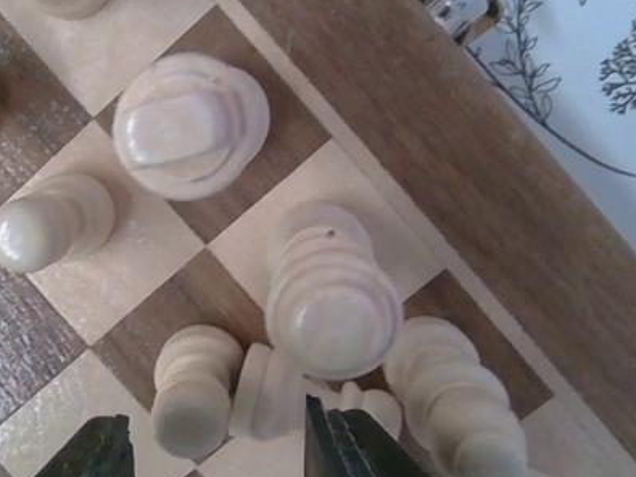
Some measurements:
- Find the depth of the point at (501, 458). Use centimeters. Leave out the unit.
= 8.9
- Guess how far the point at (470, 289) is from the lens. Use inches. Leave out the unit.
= 5.0
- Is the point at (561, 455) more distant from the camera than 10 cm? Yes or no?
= Yes.
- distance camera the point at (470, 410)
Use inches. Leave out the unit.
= 3.7
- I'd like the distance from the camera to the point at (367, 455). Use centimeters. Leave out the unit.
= 8.0
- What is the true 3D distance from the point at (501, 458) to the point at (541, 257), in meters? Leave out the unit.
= 0.048
